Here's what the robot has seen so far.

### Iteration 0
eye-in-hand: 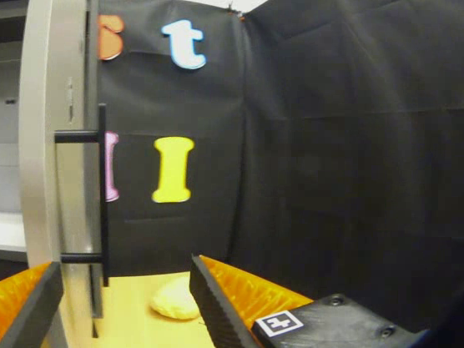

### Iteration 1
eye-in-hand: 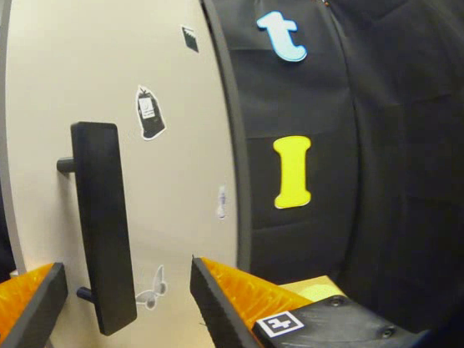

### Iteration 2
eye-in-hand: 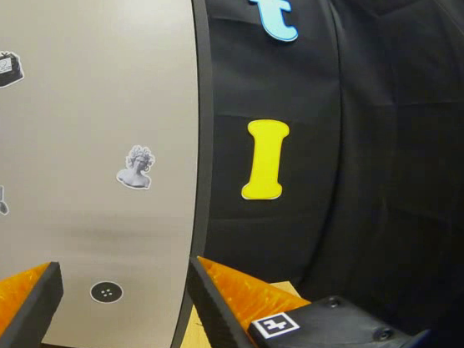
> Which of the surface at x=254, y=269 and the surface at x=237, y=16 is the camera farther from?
the surface at x=254, y=269
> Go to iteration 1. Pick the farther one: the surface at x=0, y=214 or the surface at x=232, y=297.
the surface at x=0, y=214
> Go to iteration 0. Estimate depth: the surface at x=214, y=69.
about 114.4 centimeters
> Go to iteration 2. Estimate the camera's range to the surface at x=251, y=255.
about 97.7 centimeters
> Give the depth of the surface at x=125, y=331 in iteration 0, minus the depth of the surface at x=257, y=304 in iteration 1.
47.4 centimeters
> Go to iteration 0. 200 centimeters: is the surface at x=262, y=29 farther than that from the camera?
no
